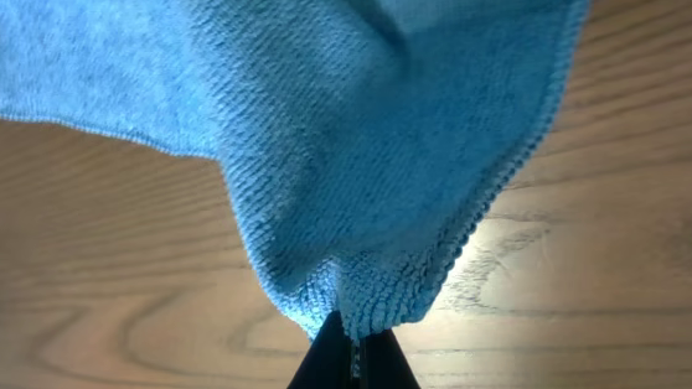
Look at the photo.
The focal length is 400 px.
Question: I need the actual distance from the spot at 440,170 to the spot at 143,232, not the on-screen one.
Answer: about 16.3 centimetres

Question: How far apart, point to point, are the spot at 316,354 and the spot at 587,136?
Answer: about 12.2 centimetres

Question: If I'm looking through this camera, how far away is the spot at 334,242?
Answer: about 12.2 centimetres

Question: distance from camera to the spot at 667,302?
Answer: about 16.2 centimetres

